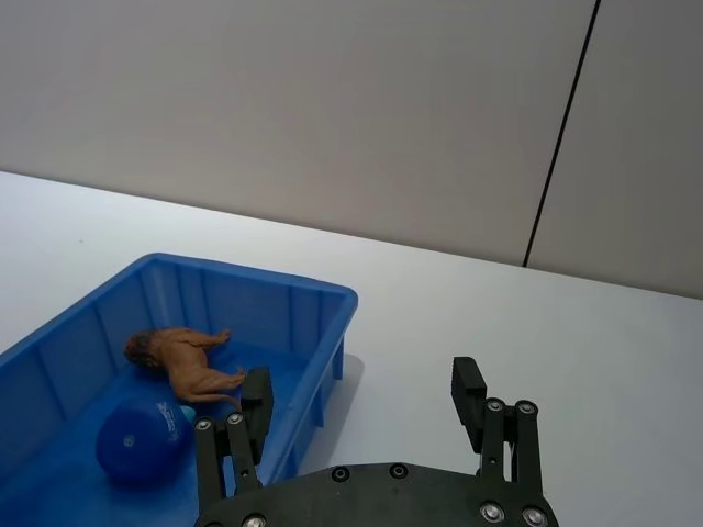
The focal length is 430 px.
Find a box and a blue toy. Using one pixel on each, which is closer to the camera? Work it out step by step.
Box: at (325, 296), depth ≈ 31.4 cm
Blue toy: at (136, 438), depth ≈ 24.2 cm
Comparison: 24.2 < 31.4
Closer to the camera: blue toy
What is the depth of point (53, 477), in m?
0.254
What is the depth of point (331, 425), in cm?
29.7
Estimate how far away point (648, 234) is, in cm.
45.4
